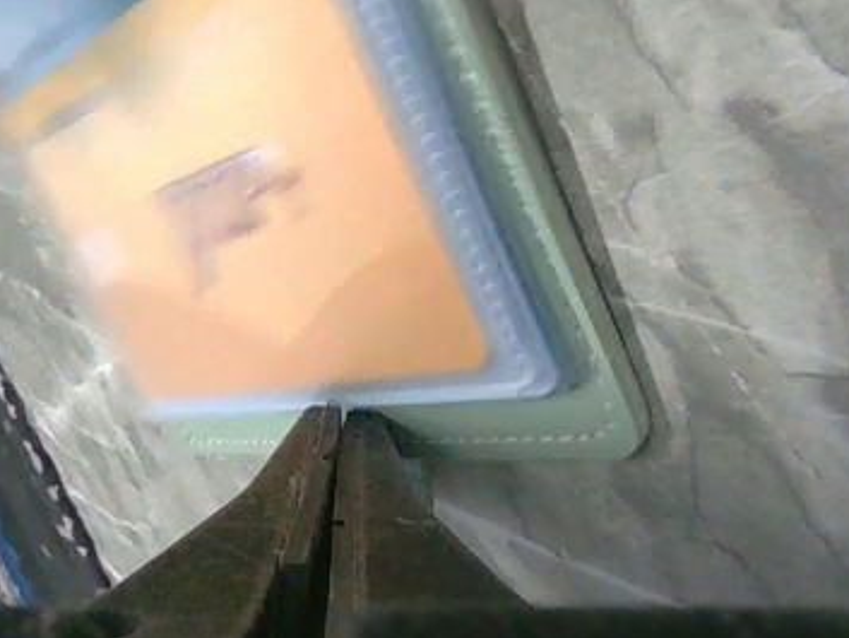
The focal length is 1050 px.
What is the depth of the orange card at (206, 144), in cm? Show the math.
Physical size ≈ 5.7 cm
Edges: (146, 0), (310, 391)
Apparent size = √((310 - 146)² + (391 - 0)²) = 424 px
Depth = focal length × physical size / apparent size = 1050 × 5.7 / 424 = 14.1 cm
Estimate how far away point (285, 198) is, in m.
0.133
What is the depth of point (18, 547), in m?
0.316
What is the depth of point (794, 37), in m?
0.088
